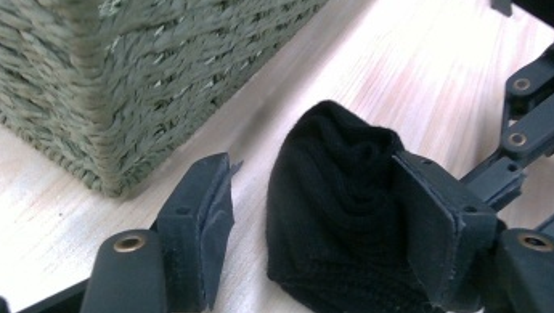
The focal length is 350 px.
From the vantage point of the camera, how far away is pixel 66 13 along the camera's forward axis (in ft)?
0.207

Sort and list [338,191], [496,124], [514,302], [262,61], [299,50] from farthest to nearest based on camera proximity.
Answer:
[496,124], [299,50], [262,61], [338,191], [514,302]

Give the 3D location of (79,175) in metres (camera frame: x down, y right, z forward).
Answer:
(0.007, -0.068, 0.120)

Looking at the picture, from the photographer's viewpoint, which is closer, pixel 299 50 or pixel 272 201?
pixel 272 201

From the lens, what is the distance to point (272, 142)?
0.160 meters

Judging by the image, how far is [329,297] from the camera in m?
0.095

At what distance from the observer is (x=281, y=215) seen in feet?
0.336

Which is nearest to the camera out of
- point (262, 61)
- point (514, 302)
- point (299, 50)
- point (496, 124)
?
point (514, 302)

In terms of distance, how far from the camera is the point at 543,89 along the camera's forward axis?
0.425 feet

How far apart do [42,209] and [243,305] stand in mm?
75

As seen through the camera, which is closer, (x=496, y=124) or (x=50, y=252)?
(x=50, y=252)

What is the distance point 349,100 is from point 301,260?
0.389 ft

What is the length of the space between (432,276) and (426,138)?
0.433 feet

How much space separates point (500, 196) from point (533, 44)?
265mm

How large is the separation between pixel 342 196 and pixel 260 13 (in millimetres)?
88

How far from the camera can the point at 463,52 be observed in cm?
25.8

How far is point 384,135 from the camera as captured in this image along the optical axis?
0.098 metres

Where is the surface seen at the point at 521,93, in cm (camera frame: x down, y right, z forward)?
(-2.3, 9.1, 12.8)

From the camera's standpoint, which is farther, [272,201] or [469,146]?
[469,146]

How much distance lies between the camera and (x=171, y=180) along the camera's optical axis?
13.6 centimetres

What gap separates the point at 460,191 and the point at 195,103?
0.097 metres

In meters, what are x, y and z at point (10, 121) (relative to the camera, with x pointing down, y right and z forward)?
(-0.012, -0.092, 0.120)

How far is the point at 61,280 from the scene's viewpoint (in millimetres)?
108
